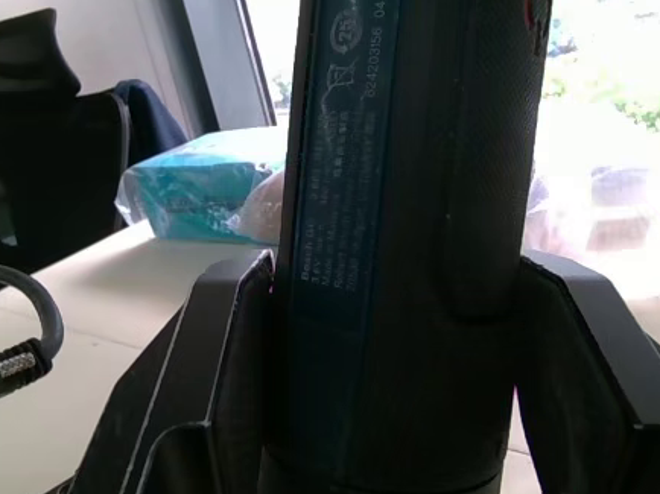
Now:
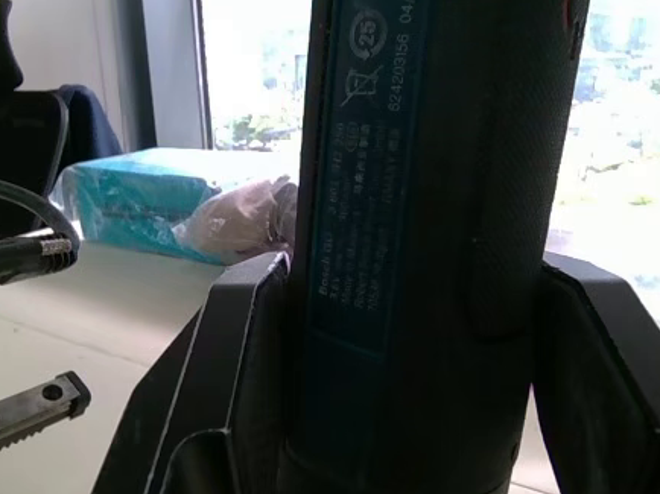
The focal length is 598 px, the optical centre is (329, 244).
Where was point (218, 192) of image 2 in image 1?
[268, 175]
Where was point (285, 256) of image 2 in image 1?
on the gripper
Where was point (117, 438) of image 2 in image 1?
on the gripper
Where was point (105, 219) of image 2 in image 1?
[169, 216]
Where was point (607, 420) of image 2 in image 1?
on the gripper
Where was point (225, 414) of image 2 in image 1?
on the gripper
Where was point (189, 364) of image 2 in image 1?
on the gripper
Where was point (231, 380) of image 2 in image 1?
on the gripper
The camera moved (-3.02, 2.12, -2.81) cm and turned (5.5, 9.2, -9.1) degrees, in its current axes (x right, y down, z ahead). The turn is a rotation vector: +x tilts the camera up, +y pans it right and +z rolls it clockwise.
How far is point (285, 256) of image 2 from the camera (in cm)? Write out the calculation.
Match in image 1: it moves with the camera, so can't triangulate
Depth by eye: about 9.6 cm
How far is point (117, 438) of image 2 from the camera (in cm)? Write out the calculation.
Match in image 1: it moves with the camera, so can't triangulate
Depth by eye: about 6.1 cm
